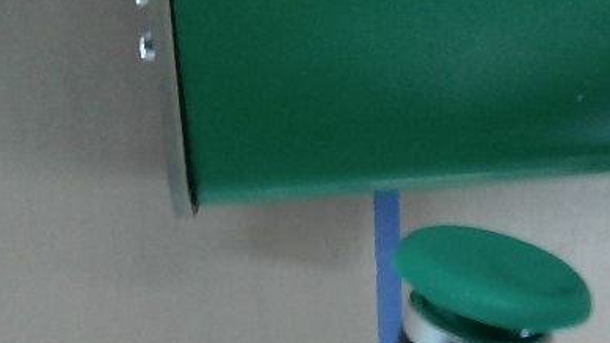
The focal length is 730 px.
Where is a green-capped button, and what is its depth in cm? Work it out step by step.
Pixel: (488, 278)
Edge pixels: (399, 248), (589, 311)
Span in pixels = √((589 - 399)² + (311 - 248)²) = 200 px
True span ≈ 4.4 cm
Depth = focal length · true span / span in pixels = 730 · 4.4 / 200 = 16.1 cm
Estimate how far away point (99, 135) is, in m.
0.255
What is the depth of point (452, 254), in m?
0.164
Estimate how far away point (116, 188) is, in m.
0.260
